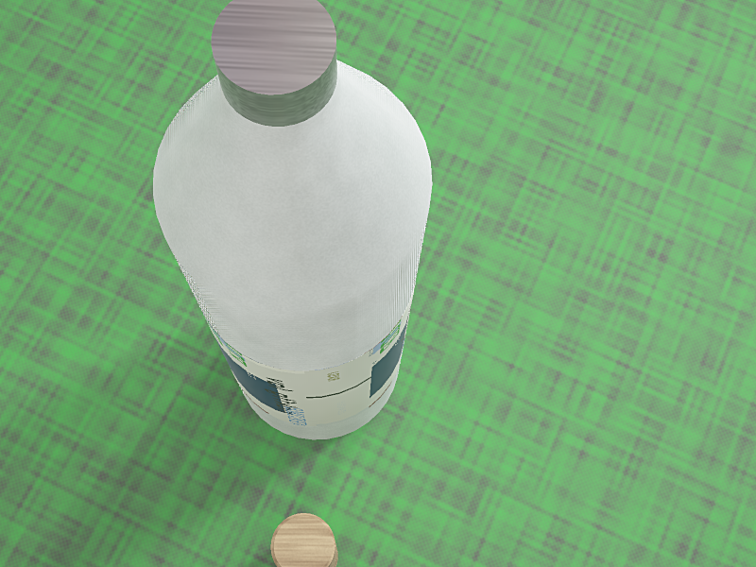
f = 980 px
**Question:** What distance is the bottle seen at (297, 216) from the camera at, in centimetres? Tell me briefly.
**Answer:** In this image, the depth of the bottle seen at (297, 216) is roughly 27.0 cm.

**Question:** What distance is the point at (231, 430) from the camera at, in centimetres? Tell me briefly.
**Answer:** In this image, the depth of the point at (231, 430) is roughly 51.6 cm.

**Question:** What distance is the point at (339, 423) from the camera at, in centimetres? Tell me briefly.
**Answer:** In this image, the depth of the point at (339, 423) is roughly 48.2 cm.

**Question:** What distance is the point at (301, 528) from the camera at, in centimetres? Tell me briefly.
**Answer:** In this image, the depth of the point at (301, 528) is roughly 42.0 cm.

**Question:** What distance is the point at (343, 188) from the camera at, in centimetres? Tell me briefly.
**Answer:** In this image, the depth of the point at (343, 188) is roughly 27.0 cm.

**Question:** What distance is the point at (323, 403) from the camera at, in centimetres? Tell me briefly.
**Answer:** In this image, the depth of the point at (323, 403) is roughly 42.7 cm.

